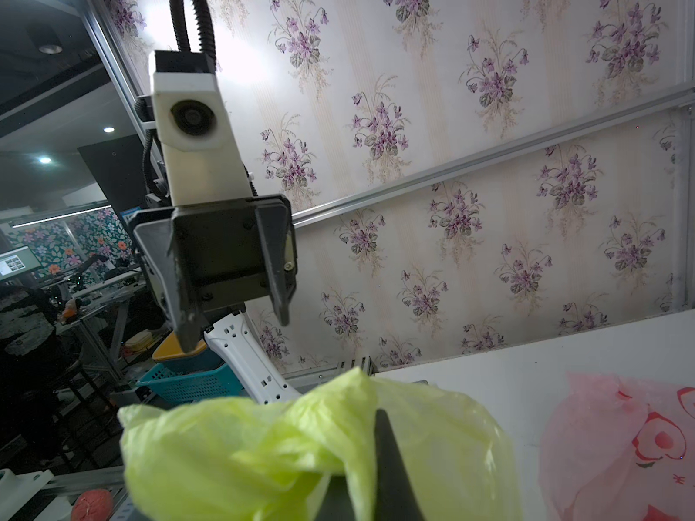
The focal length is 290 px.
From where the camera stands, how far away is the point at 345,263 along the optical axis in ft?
2.338

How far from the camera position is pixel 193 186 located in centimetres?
19.0

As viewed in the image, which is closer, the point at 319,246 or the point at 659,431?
the point at 659,431

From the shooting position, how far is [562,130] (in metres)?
0.511

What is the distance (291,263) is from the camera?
21.3 cm

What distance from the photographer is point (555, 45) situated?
1.638 feet

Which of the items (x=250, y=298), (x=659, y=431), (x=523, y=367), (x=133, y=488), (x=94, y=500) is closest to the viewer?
(x=133, y=488)

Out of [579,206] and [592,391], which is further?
[579,206]

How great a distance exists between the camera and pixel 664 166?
20.61 inches

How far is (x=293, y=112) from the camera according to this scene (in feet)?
2.022

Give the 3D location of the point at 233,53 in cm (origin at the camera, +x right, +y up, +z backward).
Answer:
(-22.6, 38.7, -60.2)

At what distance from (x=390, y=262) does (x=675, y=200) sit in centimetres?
57.6

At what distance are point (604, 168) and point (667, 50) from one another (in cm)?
19.1

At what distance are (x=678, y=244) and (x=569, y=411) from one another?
44.3cm

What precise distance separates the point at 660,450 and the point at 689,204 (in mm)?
447

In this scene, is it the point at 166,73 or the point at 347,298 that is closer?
the point at 166,73

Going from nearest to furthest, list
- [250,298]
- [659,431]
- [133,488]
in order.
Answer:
1. [133,488]
2. [250,298]
3. [659,431]

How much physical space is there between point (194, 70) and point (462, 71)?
21.45 inches

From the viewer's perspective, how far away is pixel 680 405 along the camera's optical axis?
37.5 cm

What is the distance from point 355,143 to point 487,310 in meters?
0.473

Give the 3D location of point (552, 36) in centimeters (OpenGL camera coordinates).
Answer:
(36.5, 37.1, -49.6)

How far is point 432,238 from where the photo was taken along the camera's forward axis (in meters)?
0.653

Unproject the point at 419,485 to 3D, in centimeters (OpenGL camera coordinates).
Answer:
(2.4, -7.0, -9.6)
